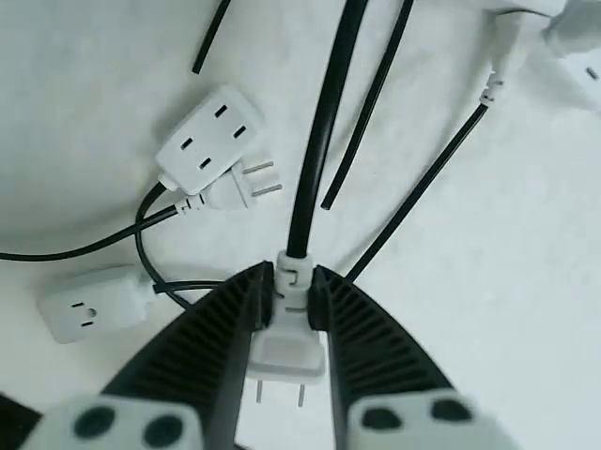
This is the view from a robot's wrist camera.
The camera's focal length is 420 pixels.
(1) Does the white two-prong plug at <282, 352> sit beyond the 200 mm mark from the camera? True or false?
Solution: false
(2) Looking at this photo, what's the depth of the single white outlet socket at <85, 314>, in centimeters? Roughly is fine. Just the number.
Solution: 21
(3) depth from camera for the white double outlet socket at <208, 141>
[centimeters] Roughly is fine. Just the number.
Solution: 19
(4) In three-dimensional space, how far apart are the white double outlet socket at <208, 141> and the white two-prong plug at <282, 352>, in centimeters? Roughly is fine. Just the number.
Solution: 10
